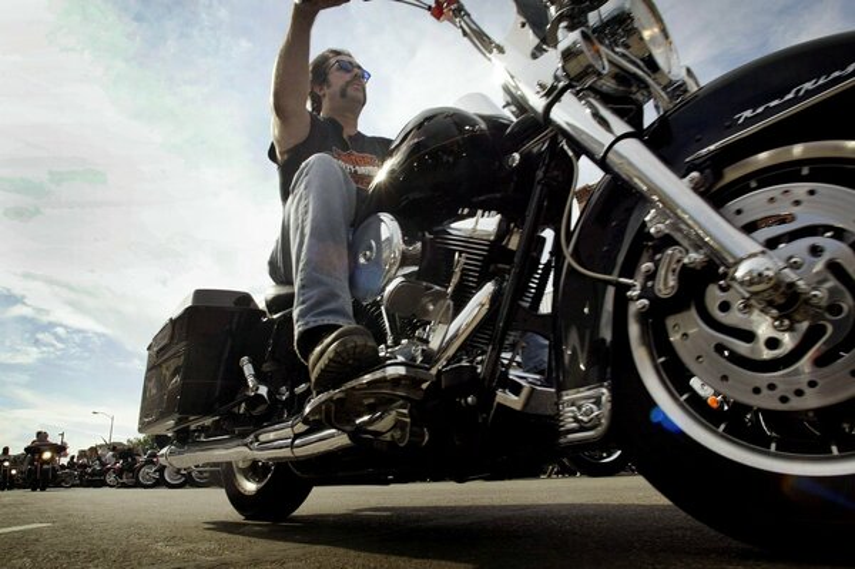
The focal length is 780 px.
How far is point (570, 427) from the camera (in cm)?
165.5
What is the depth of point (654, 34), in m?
1.83
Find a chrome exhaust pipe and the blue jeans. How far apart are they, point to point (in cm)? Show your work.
Chrome exhaust pipe: pixel (255, 447), depth ≈ 243.6 cm
Blue jeans: pixel (317, 244), depth ≈ 208.3 cm
Gap across the image ≈ 65.8 cm
Depth gap = 243.6 − 208.3 = 35.3 cm
Straight-line distance = √(gap across the image² + depth gap²) = √(65.8² + 35.3²) = 74.7 cm
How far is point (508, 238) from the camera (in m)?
2.04
